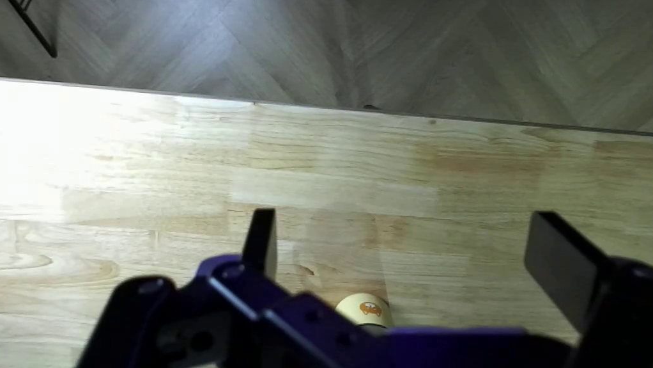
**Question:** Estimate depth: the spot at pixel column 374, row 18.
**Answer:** 1409mm

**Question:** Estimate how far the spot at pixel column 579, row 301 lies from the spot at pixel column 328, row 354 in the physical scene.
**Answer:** 86mm

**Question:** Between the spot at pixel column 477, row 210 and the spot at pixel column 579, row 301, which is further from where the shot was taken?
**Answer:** The spot at pixel column 477, row 210

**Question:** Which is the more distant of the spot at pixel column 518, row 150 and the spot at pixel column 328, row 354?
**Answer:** The spot at pixel column 518, row 150

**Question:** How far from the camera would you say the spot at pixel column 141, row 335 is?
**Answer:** 91mm

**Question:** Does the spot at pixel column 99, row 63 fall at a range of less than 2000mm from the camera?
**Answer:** Yes

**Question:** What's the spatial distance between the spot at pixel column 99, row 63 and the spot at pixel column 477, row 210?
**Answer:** 1290mm

